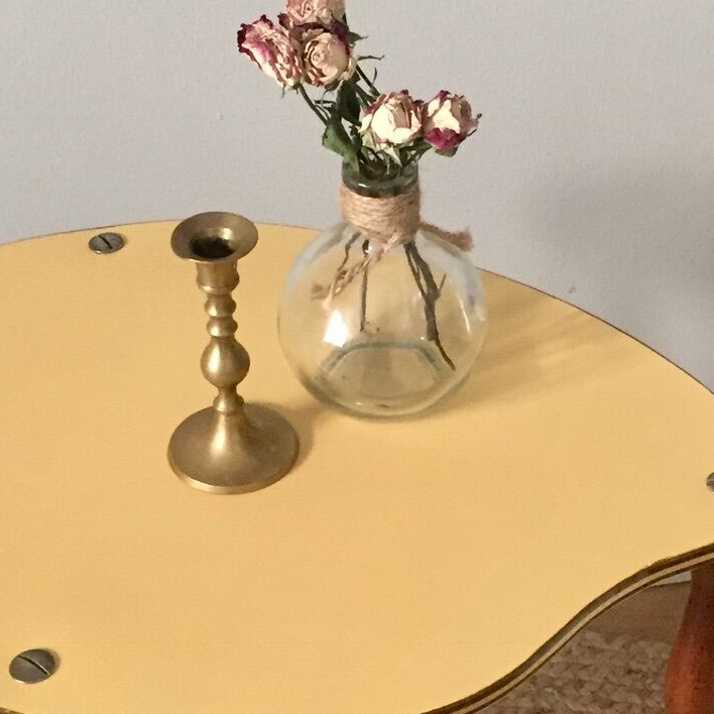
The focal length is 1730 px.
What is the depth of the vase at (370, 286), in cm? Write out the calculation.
Opposite edges: (383, 194), (381, 420)
Physical span ≈ 10.0 cm
Span in the image = √((383 − 381)² + (420 − 194)²) = 226 px
Depth = focal length × physical span / span in the image = 1730 × 10.0 / 226 = 76.5 cm
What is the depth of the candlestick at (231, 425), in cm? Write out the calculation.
Opposite edges: (231, 213), (231, 493)
Physical span ≈ 11.8 cm
Span in the image = 493 − 213 = 280 px
Depth = focal length × physical span / span in the image = 1730 × 11.8 / 280 = 72.9 cm
